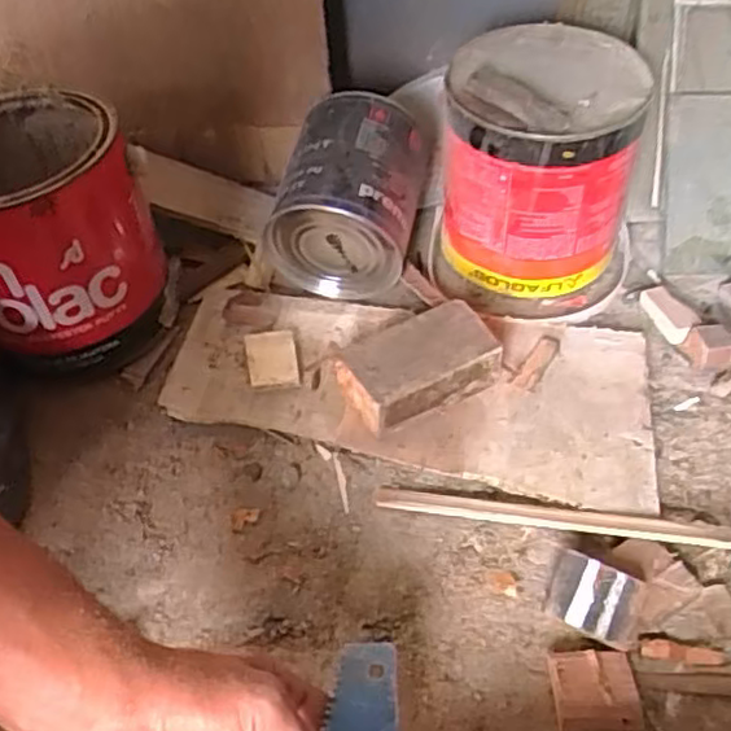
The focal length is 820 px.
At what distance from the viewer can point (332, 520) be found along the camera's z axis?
0.533 m

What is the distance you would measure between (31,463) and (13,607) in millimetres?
265

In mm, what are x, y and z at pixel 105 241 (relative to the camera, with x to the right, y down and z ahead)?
(-178, -85, 563)

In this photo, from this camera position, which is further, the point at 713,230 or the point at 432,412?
the point at 713,230

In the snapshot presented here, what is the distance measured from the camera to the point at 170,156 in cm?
72.7

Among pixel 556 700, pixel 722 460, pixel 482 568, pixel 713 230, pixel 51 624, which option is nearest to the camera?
pixel 51 624

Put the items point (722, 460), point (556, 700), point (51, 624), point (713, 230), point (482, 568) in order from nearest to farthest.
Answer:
point (51, 624), point (556, 700), point (482, 568), point (722, 460), point (713, 230)

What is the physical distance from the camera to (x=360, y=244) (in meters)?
0.623

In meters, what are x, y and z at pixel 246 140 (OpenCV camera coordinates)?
(-0.104, -0.197, 0.717)

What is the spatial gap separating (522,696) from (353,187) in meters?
0.357

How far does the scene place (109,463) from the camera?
57.1 centimetres

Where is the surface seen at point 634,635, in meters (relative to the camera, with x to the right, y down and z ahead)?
(0.152, 0.153, 0.460)

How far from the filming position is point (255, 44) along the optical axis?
66.7 centimetres

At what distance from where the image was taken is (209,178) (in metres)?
0.718

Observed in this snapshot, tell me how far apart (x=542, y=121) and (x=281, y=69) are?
0.235 meters

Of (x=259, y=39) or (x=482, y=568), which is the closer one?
(x=482, y=568)

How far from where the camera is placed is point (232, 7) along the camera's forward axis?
2.136ft

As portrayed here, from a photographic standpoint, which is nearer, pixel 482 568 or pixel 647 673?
pixel 647 673

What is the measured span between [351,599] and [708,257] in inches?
15.96

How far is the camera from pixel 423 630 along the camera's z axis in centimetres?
48.1

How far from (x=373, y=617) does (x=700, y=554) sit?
207 millimetres

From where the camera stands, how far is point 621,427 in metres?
0.568

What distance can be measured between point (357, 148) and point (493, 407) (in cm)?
21.9
